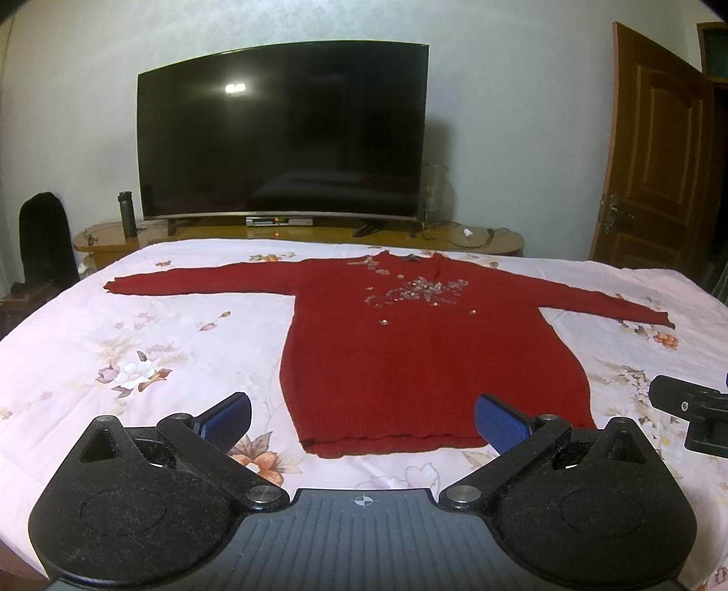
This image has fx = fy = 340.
Is the spot at pixel (x=105, y=371) more in the foreground than the spot at pixel (x=387, y=84)? (Y/N)
=> Y
Which has more distance from the camera: the spot at pixel (x=118, y=209) or the red sweater at (x=423, y=359)?
=> That's the spot at pixel (x=118, y=209).
Can you see whether the spot at pixel (x=328, y=152) or the spot at pixel (x=108, y=345) is farther from the camera?
=> The spot at pixel (x=328, y=152) is the more distant one.
Which would the camera see as farther away: the bed at (x=91, y=346) or the spot at pixel (x=230, y=83)?
=> Farther: the spot at pixel (x=230, y=83)
Tell me how far it is between the red sweater at (x=423, y=359) and the spot at pixel (x=118, y=209). Give it in inches. Round it.
=> roughly 77 inches
